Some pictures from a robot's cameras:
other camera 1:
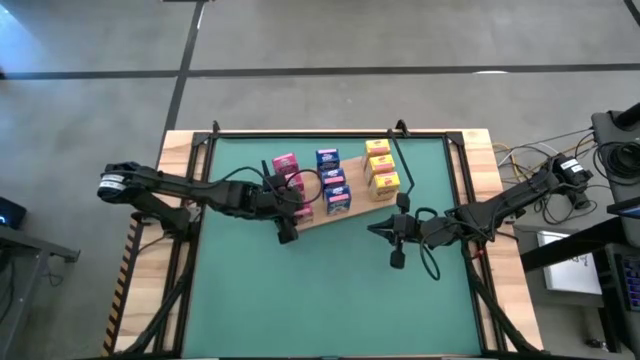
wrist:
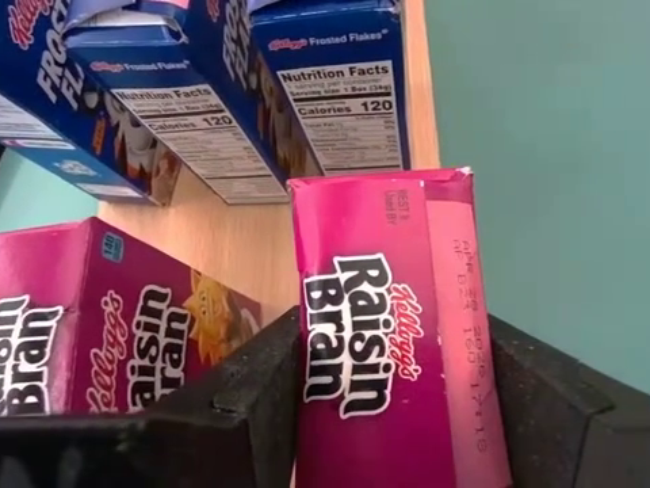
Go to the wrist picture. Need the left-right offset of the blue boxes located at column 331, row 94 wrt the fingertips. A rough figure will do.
left 15 mm
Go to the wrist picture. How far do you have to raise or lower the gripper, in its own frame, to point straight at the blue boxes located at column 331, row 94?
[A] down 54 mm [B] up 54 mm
[B] up 54 mm
